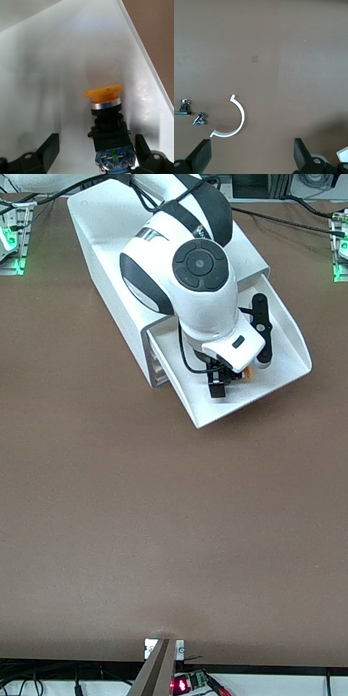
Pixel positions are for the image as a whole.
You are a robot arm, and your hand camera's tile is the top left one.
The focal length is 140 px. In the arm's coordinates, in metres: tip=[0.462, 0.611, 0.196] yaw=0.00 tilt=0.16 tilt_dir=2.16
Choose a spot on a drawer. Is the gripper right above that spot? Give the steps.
Drawer: pixel (45, 73)
Spot straight below the gripper: (98, 138)
Gap right in the image ≈ -0.059 m
Gap up in the image ≈ 0.077 m
Image right, in the arm's axes = (cos(yaw), sin(yaw)) = (cos(0.00), sin(0.00)) = (1.000, 0.000)
Image up, in the arm's axes = (-sin(yaw), cos(yaw)) = (0.000, 1.000)
Move = gap right × image right + gap up × image up = -0.059 × (1.000, 0.000) + 0.077 × (0.000, 1.000) = (-0.059, 0.077) m
Goal = tip + move = (0.462, 0.611) + (-0.059, 0.077) = (0.403, 0.688) m
Distance to move = √((-0.059)² + 0.077²) = 0.097 m
Lined up (within 0.02 m)? 0.097 ≥ 0.02, so no
